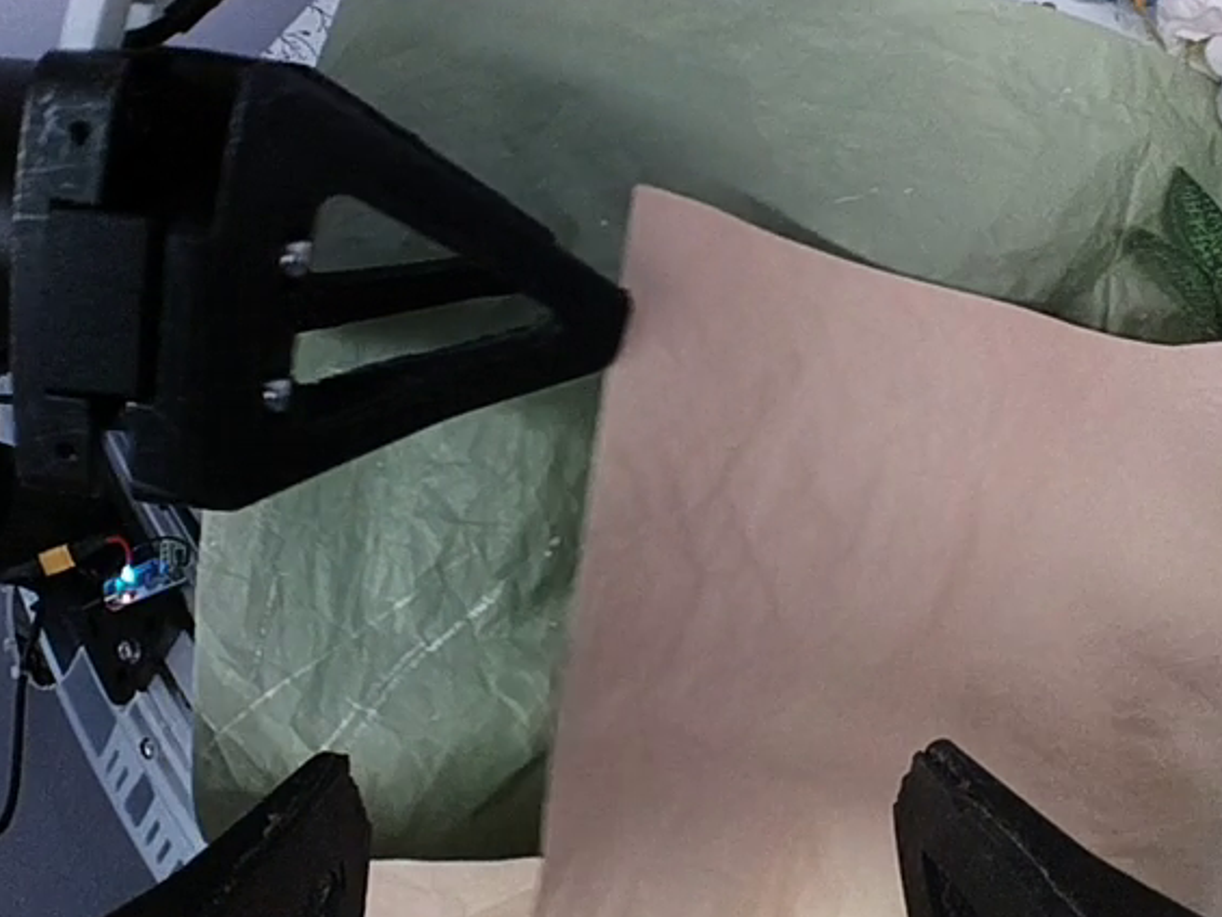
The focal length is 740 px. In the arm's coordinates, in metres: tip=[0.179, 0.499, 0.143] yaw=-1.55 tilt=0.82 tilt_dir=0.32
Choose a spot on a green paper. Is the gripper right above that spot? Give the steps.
Green paper: pixel (957, 139)
Spot straight below the gripper: (723, 739)
Error right in the picture ≈ 0.079 m
Error up in the picture ≈ 0.154 m
Picture right, in the arm's axes = (cos(yaw), sin(yaw)) = (cos(-1.55), sin(-1.55)) = (0.021, -1.000)
Picture up, in the arm's axes = (-sin(yaw), cos(yaw)) = (1.000, 0.021)
Move = error right × picture right + error up × picture up = 0.079 × (0.021, -1.000) + 0.154 × (1.000, 0.021) = (0.156, -0.076) m
Goal = tip + move = (0.179, 0.499) + (0.156, -0.076) = (0.335, 0.423) m
Length of the move = √(0.156² + (-0.076)²) = 0.174 m
Lined up (within 0.02 m)? 0.174 ≥ 0.02, so no
